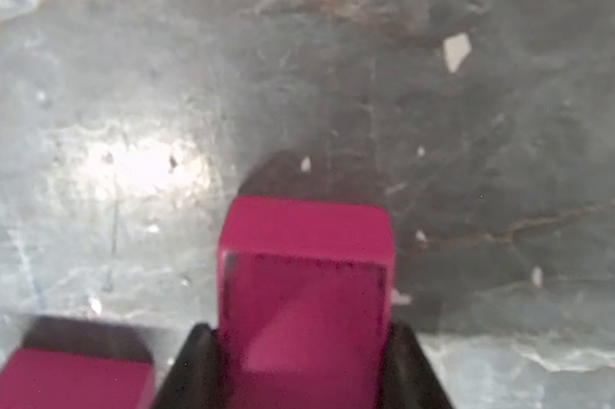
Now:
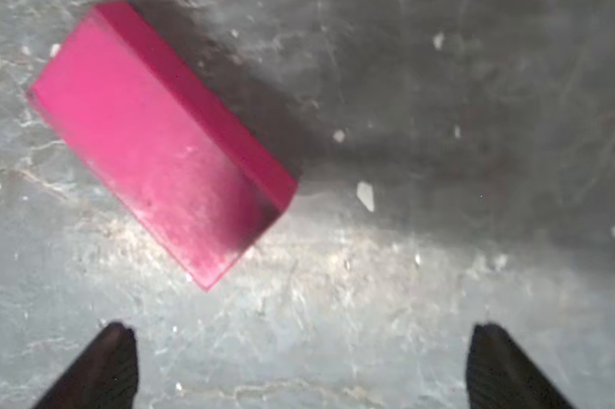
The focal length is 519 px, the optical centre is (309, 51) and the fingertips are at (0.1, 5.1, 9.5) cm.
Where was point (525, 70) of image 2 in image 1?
out of view
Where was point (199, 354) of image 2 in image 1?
[459, 184]
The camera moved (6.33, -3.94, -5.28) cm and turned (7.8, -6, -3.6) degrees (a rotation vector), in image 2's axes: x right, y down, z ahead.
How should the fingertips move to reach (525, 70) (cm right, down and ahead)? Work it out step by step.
Match in image 1: out of view, so can't triangulate
Depth by eye ~ 11.1 cm
Right of the camera = (x - centre x) * depth / focal length = (525 - 309) * 11.1 / 519 = 4.6 cm
Down from the camera = (y - centre y) * depth / focal length = (70 - 51) * 11.1 / 519 = 0.4 cm
Offset = (right, down, depth) - fingertips = (4.6, 0.4, 11.1) - (0.1, 5.1, 9.5) = (4.5, -4.7, 1.6) cm
Is that point where the fingertips would close? no
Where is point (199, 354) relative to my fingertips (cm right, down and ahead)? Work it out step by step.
Match in image 1: (459, 184)
Lens distortion: small
Corrected for the turn = (459, 184) rotated by (-7.8, 6, 3.6) degrees = (517, 281)
Parallax in x = 517 - 199 = 318 px
Pixels from centre = 517 - 309 = 208 px
Depth = (focal length * move right - pixels from centre * move ahead) / parallax = (519 * 6.33 - 208 * (-5.28)) / 318 = (3285.27 - (-1098.24)) / 318 = 4383.51 / 318 = 13.8 cm
Right of the camera ~ -2.9 cm
Down from the camera ~ 7.5 cm
Offset = (right, down, depth) - fingertips = (-2.9, 7.5, 13.8) - (0.1, 5.1, 9.5) = (-3.0, 2.4, 4.3) cm
Is that point where the fingertips would close? no
